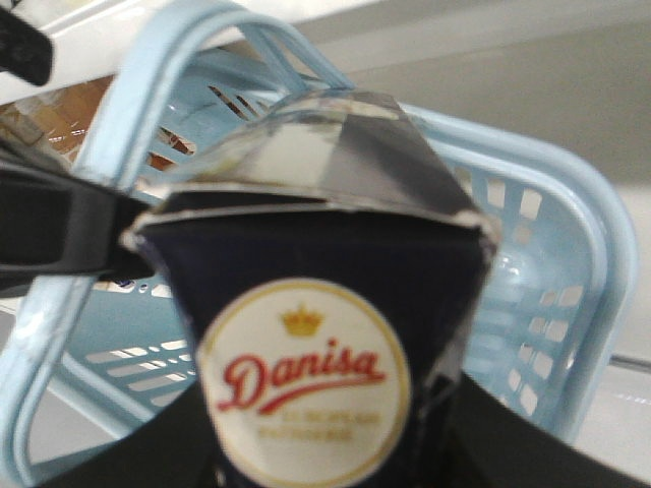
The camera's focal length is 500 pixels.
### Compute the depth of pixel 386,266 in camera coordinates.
Pixel 386,266 appears at a camera distance of 0.064 m.

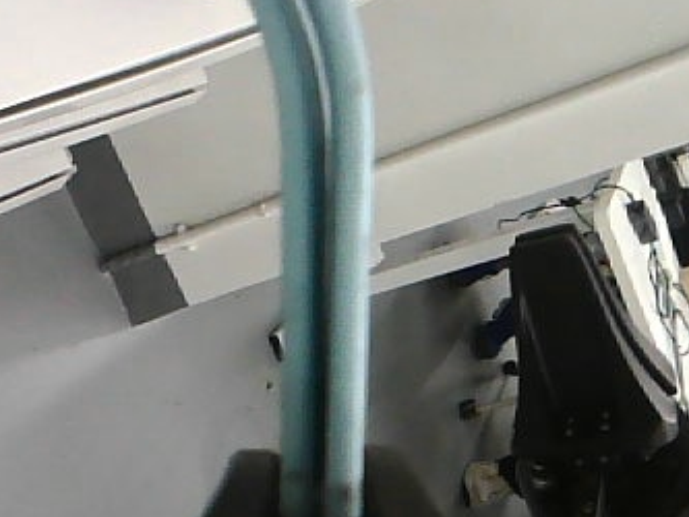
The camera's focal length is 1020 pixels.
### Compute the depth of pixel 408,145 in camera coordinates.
Pixel 408,145 appears at a camera distance of 1.567 m.

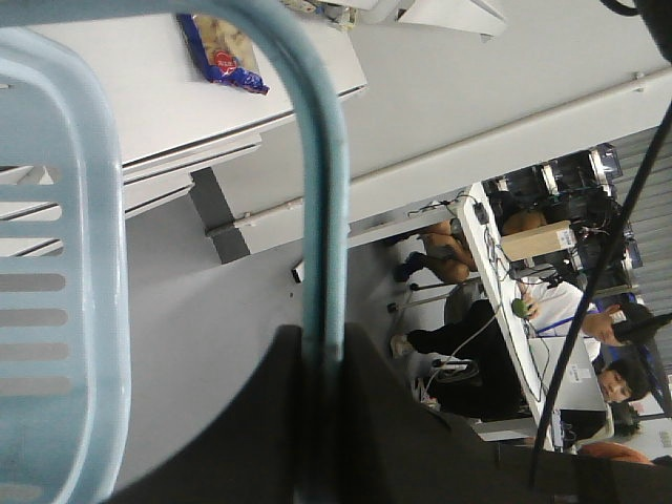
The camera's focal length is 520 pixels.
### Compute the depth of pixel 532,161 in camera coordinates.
Pixel 532,161 appears at a camera distance of 1.386 m.

